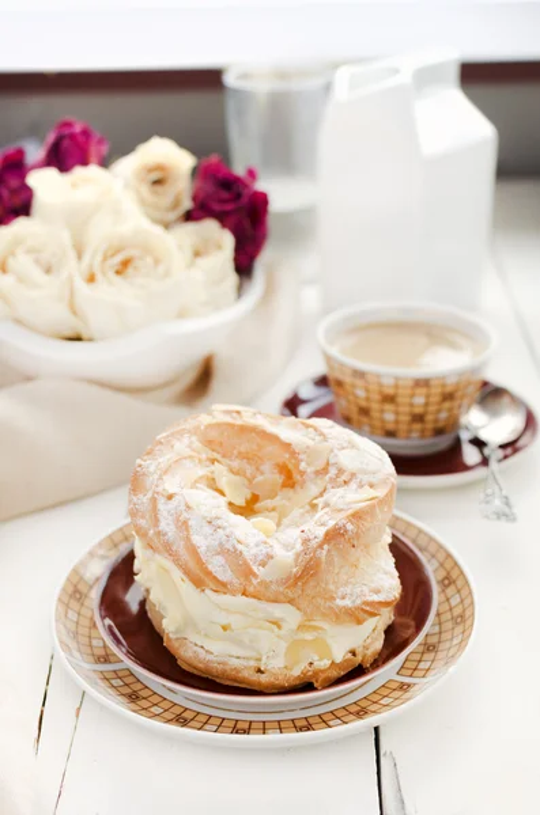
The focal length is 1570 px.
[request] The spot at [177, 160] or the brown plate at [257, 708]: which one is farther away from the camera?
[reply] Comparing the brown plate at [257, 708] and the spot at [177, 160], the more distant object is the spot at [177, 160].
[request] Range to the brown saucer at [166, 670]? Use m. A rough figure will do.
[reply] Relative to the camera, the brown saucer at [166, 670] sits at a depth of 0.68 m.
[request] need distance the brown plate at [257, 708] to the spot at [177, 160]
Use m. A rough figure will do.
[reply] The Euclidean distance from the brown plate at [257, 708] to the spot at [177, 160] measures 0.43 m.
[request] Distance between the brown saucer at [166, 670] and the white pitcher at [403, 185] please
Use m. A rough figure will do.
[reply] The brown saucer at [166, 670] and the white pitcher at [403, 185] are 0.44 m apart.
